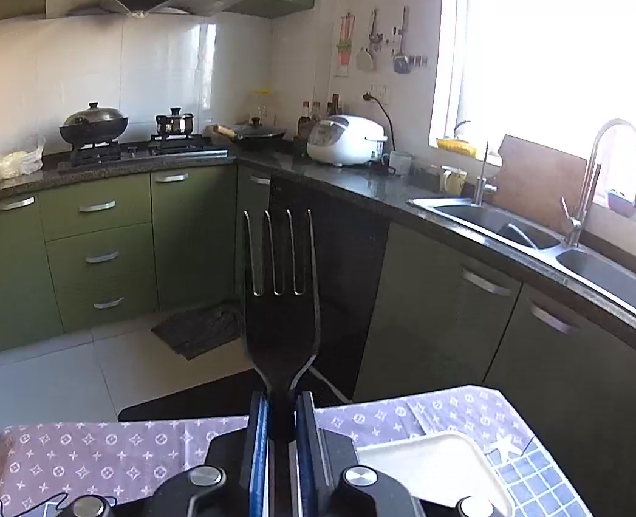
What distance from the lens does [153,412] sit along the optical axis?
1178 millimetres

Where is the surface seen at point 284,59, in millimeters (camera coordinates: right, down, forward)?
(-164, -1179, 1971)

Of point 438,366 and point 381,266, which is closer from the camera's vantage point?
point 438,366

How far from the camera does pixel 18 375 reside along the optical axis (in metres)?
1.165

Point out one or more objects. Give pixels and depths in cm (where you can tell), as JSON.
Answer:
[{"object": "white container", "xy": [434, 470]}, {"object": "double sink", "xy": [556, 242]}, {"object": "rice cooker", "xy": [346, 140], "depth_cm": 144.6}, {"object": "black plastic fork", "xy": [280, 305], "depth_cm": 12.4}]

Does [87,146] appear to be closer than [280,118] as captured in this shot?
Yes

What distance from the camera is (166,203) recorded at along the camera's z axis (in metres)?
1.480

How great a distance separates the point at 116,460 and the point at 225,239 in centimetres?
151.1

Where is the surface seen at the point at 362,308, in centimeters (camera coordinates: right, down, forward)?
(13.8, 15.4, 114.8)

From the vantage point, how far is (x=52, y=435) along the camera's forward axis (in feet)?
0.919

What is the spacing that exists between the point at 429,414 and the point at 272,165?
1183 mm

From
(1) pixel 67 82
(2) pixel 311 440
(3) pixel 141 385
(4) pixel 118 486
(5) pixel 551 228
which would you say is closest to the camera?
(2) pixel 311 440

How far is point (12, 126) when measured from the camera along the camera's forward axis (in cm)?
129.4

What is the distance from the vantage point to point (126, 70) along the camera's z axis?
1.589 metres

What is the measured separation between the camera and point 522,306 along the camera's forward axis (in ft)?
2.339

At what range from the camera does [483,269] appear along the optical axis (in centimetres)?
78.6

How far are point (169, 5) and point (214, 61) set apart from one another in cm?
46.0

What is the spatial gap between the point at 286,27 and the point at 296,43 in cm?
16.2
